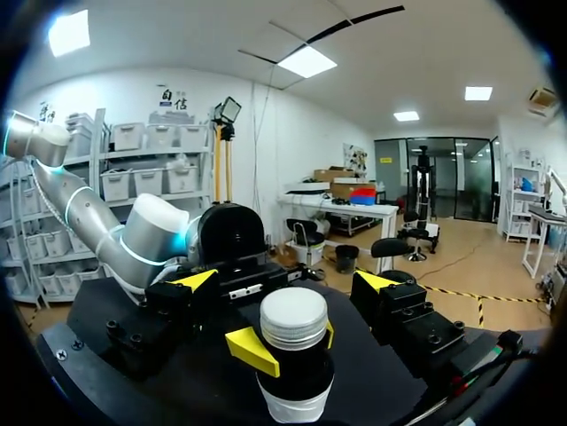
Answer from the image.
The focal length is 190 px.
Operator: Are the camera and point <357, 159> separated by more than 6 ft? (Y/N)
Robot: Y
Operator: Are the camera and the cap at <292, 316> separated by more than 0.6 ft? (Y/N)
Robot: N
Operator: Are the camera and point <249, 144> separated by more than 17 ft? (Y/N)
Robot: N
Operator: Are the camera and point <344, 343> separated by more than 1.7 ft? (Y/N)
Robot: N
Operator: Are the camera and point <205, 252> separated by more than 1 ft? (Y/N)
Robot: N
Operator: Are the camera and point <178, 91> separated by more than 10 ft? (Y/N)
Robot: N
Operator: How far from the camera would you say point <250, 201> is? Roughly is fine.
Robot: Approximately 8 ft
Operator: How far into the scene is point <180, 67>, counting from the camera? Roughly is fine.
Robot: Approximately 5 ft
